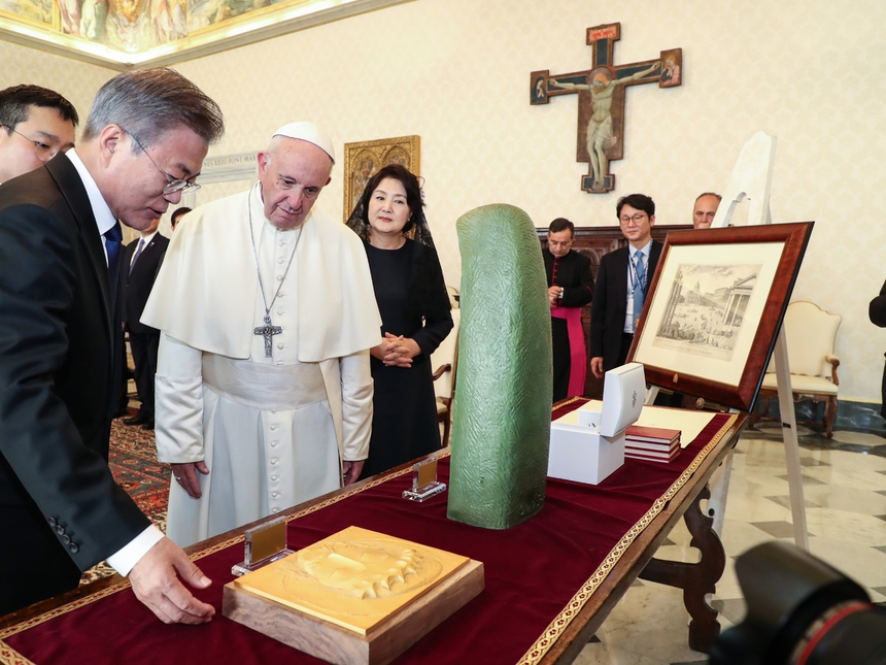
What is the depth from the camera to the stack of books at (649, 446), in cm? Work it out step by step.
Edge pixels: (624, 441), (680, 447)
Physical size across the view ≈ 18.1 cm
Apparent size = √((680 - 624)² + (447 - 441)²) = 56 px
Focal length ≈ 680 px
Distance from the camera = focal length × physical size / apparent size = 680 × 18.1 / 56 = 219.8 cm
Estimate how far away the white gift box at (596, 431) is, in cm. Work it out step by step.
Edge pixels: (629, 363), (587, 484)
Physical size across the view ≈ 36.2 cm
Apparent size = √((629 - 587)² + (484 - 363)²) = 128 px
Distance from the camera = focal length × physical size / apparent size = 680 × 36.2 / 128 = 192.3 cm
